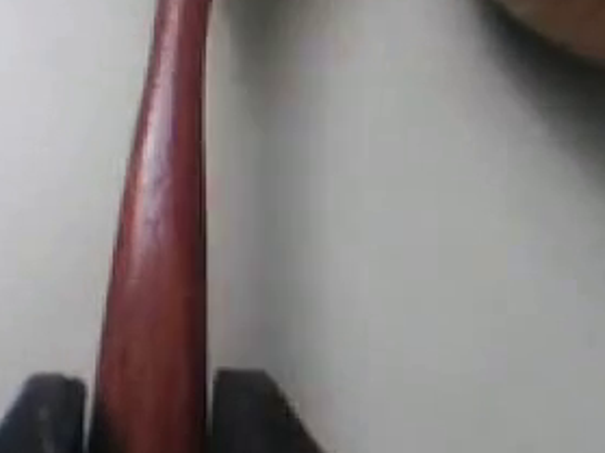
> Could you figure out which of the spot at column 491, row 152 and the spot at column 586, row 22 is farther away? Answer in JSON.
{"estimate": "spot at column 491, row 152"}
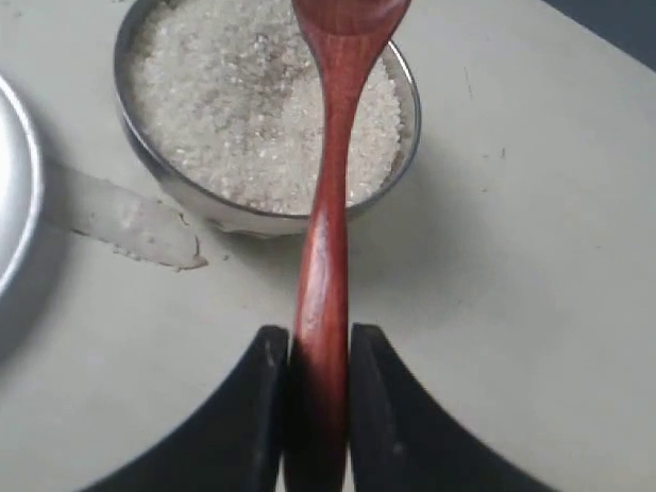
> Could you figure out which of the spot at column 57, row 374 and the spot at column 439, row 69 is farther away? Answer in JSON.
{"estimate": "spot at column 439, row 69"}
